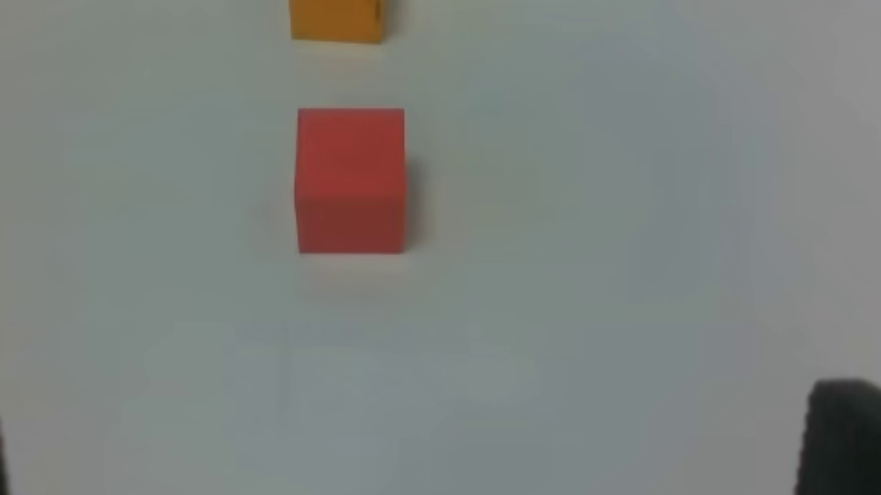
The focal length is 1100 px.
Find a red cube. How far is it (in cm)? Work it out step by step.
Location: (349, 150)
Endpoints: (350, 109), (350, 252)
Size in the image = 252 - 109 = 143 px
Physical size ≈ 5.4 cm
Distance from the camera = focal length * physical size / size in the image = 1100 * 5.4 / 143 = 41.5 cm
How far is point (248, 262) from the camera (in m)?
0.415
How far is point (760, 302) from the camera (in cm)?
40.8
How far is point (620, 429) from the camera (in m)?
0.375
